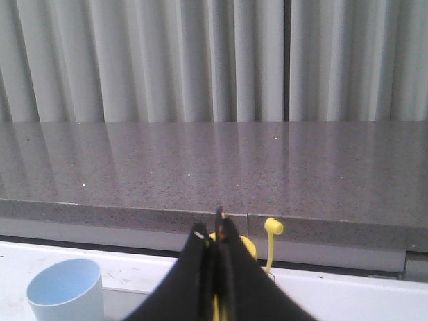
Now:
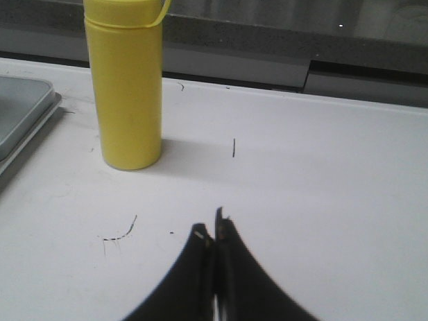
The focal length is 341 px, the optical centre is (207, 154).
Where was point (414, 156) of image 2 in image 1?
out of view
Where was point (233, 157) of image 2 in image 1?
out of view
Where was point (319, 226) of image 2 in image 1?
out of view
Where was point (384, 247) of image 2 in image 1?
out of view
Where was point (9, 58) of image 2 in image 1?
[121, 252]
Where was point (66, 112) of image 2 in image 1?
hidden
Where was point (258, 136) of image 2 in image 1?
out of view
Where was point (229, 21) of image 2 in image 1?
[314, 218]
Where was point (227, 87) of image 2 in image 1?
[319, 276]
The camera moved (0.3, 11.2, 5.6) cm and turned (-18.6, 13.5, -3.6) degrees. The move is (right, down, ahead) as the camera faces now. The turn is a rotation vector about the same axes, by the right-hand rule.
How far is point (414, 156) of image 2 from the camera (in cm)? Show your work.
Same point in image 1: out of view, so can't triangulate
Depth ≈ 41.4 cm
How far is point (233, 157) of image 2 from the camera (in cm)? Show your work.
Same point in image 1: out of view, so can't triangulate
Depth ≈ 38.2 cm
